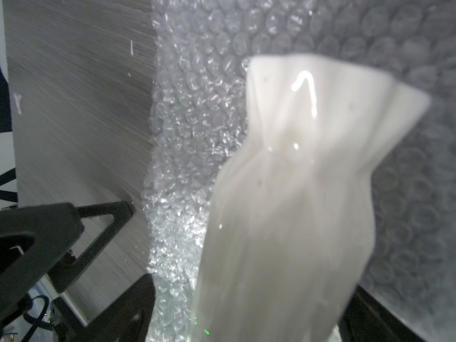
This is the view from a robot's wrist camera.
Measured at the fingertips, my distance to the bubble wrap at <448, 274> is 3.3 in.
